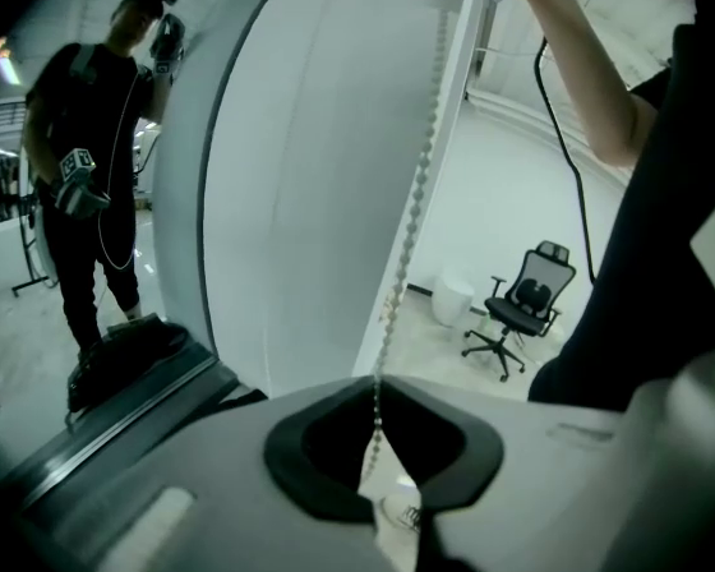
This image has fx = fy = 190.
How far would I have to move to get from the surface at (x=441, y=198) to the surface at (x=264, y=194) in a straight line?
I get 232.4 centimetres.
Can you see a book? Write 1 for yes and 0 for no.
0
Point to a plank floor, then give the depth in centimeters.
I don't see the plank floor anywhere in the frame.
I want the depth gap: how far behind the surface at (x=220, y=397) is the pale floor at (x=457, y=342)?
150.6 centimetres, approximately.
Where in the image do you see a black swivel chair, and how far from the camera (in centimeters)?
(x=521, y=307), 160.3 centimetres
